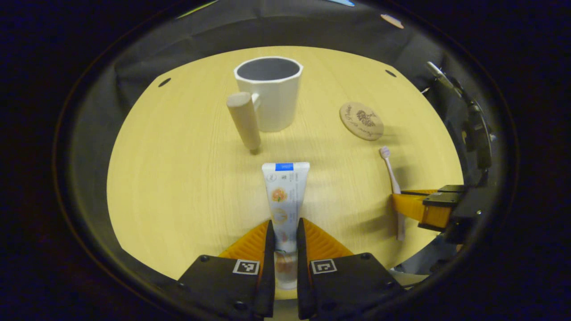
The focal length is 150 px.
Q1. Is the distance from the camera to point (346,236) greater than the distance to point (365,157)?
1) No 2) Yes
A1. 1

Q2. Is the distance from the camera to point (243,176) greater than the distance to point (194,119)?
1) Yes 2) No
A2. 2

Q3. Is the distance from the camera to point (234,208) greater than the distance to point (314,105)?
1) Yes 2) No
A3. 2

Q4. Is the camera more than 43cm away from point (371,106)?
1) Yes 2) No
A4. 2

Q5. How far apart, point to point, are point (234,208) and point (365,157)?
1) 20.9cm 2) 41.8cm
A5. 1

Q6. Report the point-to-point distance between point (194,119) and point (346,236).
1) 33.4cm 2) 15.8cm 3) 70.8cm 4) 150.1cm
A6. 1

